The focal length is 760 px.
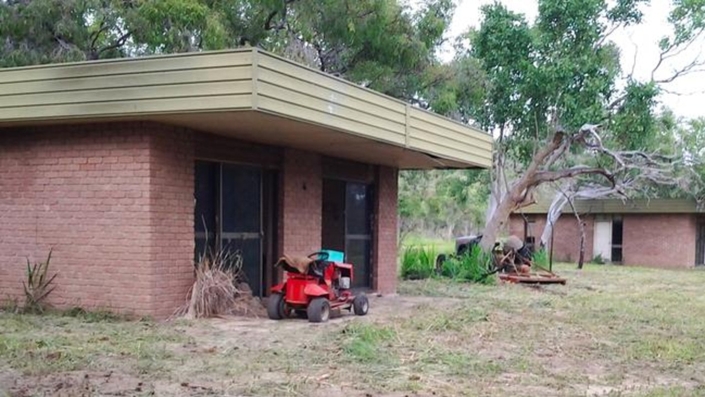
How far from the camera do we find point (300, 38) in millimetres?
16484

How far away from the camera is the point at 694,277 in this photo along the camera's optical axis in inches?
912

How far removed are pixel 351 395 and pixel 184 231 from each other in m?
4.55

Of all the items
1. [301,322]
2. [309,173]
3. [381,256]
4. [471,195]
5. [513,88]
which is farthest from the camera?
[471,195]

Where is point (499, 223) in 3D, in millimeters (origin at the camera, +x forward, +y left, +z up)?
(21062, -4099, -682)

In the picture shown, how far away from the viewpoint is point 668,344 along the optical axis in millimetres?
8664

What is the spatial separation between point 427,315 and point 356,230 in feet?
13.2

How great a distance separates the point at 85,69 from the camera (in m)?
8.75

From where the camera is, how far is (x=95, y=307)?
31.0 ft

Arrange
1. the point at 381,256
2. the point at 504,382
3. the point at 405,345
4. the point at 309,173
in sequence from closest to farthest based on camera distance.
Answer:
the point at 504,382, the point at 405,345, the point at 309,173, the point at 381,256

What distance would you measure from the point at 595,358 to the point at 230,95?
4.70 meters

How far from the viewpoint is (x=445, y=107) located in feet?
58.4

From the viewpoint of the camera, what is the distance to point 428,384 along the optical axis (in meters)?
6.27

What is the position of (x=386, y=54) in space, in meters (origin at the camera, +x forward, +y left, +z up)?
(16.67, -0.76, 3.17)

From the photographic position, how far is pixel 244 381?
616 cm

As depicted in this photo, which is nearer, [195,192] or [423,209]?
[195,192]

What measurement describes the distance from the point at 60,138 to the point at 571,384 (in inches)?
272

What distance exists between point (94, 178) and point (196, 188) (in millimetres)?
1369

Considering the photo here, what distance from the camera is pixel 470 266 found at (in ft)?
59.8

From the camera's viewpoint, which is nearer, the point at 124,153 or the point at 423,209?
the point at 124,153

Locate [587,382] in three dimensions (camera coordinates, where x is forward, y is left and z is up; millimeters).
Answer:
(6609, -2051, -1609)

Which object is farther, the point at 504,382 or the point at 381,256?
the point at 381,256

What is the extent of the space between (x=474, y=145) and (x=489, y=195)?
1853 centimetres
